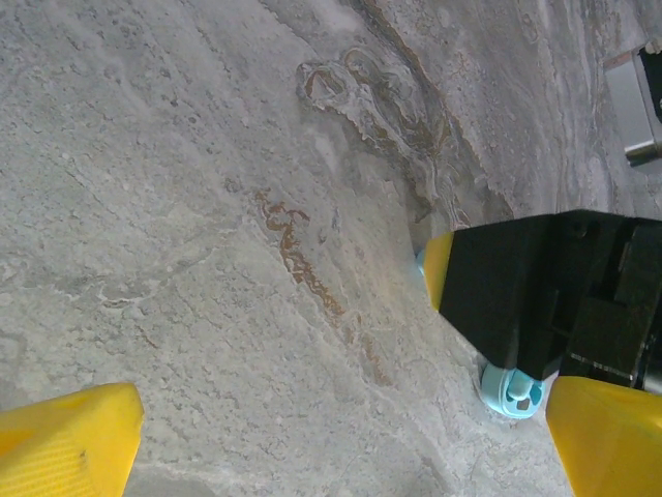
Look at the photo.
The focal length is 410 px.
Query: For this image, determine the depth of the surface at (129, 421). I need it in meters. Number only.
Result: 0.09
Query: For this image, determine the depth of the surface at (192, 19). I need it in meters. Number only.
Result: 0.15
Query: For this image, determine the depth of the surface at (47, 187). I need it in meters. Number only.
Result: 0.12
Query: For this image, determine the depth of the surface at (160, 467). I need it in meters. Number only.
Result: 0.15
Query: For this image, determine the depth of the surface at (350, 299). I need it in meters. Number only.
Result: 0.20
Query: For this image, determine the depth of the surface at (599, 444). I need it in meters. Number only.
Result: 0.08
